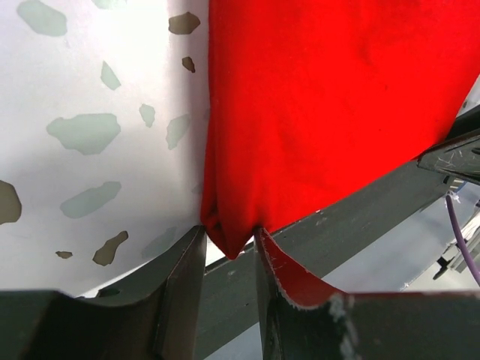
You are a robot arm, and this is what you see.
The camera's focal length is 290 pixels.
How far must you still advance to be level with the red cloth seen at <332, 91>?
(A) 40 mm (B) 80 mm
A
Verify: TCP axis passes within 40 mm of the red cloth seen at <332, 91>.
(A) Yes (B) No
B
